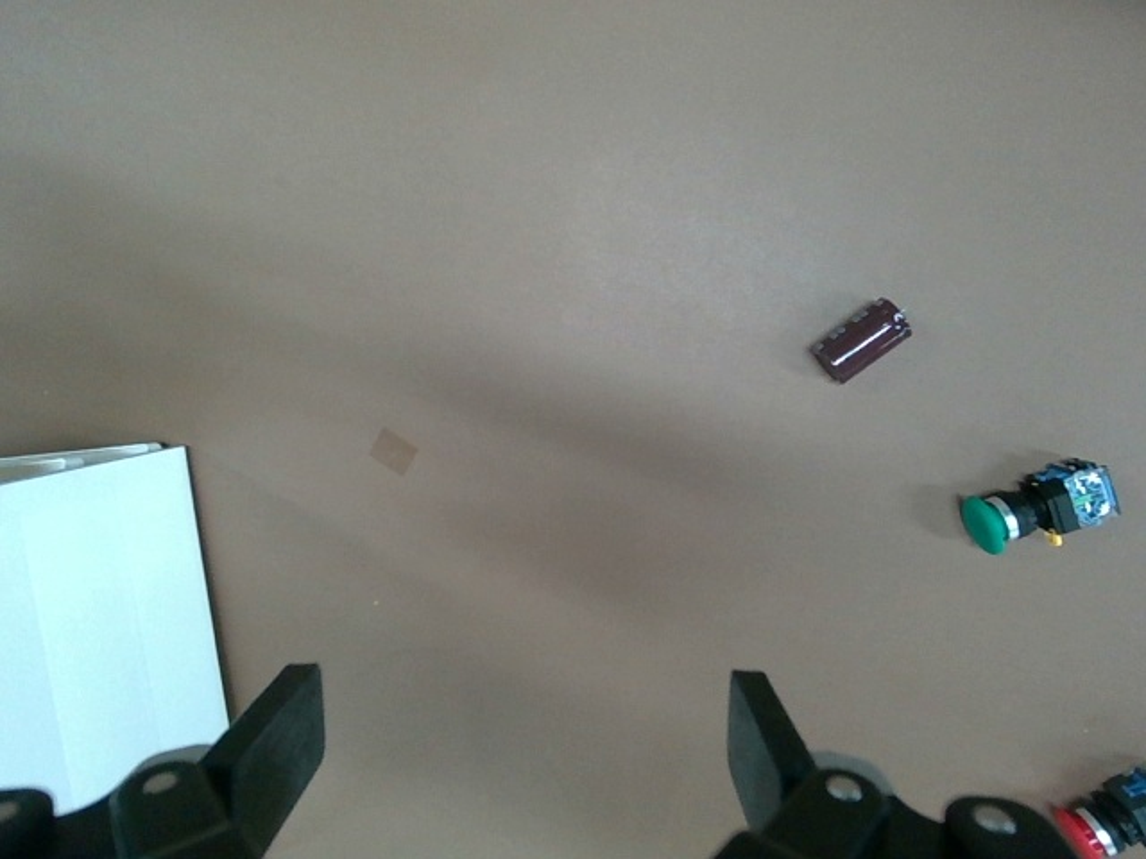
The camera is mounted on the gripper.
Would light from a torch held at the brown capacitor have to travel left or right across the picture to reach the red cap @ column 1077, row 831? right
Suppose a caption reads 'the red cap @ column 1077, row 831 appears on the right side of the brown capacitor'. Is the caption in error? no
